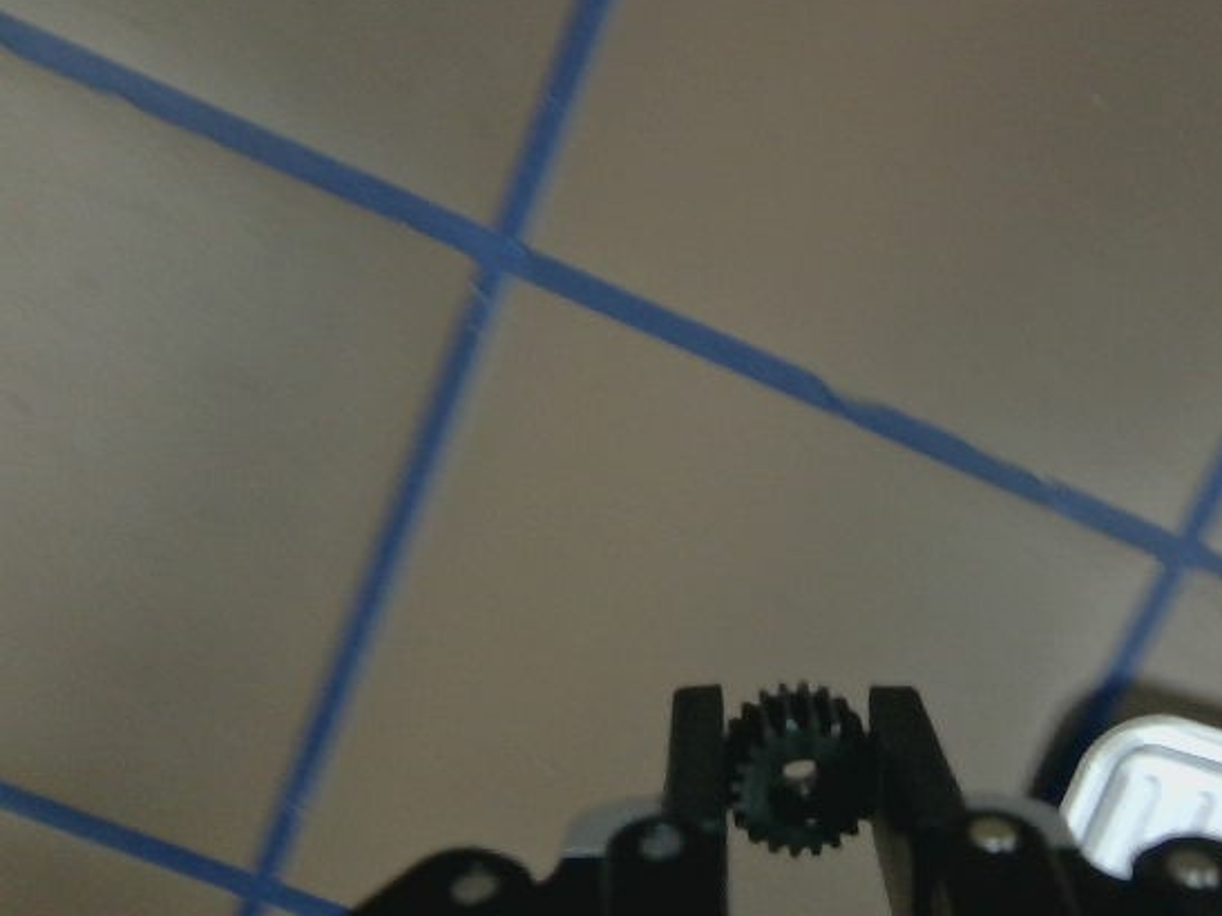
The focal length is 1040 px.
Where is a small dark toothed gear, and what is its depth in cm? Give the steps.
Position in the image: (796, 747)
Edges: (793, 689), (805, 850)
Span in the image = √((805 − 793)² + (850 − 689)²) = 161 px
True span ≈ 2.1 cm
Depth = focal length × true span / span in the image = 1040 × 2.1 / 161 = 13.6 cm
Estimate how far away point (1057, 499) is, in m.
0.346
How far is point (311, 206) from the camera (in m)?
0.318
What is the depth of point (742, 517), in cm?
34.4
